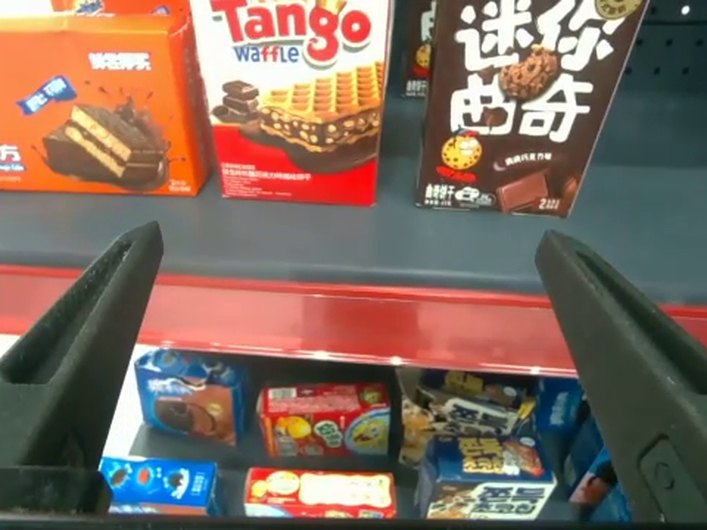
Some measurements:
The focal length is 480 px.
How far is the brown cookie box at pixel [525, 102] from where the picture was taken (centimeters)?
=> 26.3 centimetres
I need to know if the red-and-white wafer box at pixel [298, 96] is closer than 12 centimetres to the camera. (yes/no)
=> No
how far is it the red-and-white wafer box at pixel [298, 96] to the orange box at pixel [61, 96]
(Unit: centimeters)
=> 13.6 centimetres
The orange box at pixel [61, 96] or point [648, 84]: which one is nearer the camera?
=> The orange box at pixel [61, 96]
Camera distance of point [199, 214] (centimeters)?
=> 29.1 centimetres
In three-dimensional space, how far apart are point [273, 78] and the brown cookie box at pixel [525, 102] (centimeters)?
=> 13.1 centimetres
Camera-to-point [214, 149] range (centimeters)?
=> 30.6 centimetres
